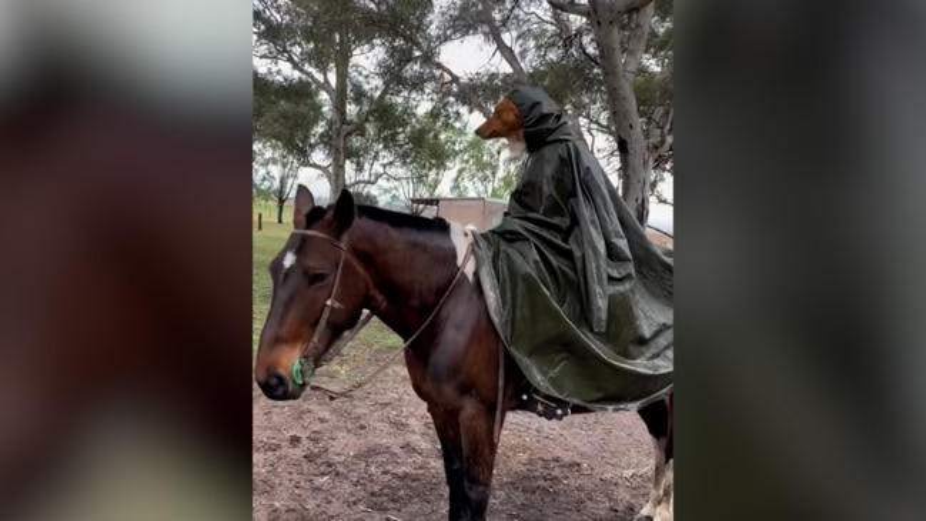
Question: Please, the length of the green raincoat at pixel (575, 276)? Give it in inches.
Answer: That's around 44.1 in.

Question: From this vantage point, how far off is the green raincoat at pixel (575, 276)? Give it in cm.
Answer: I'd say 235.1 cm.

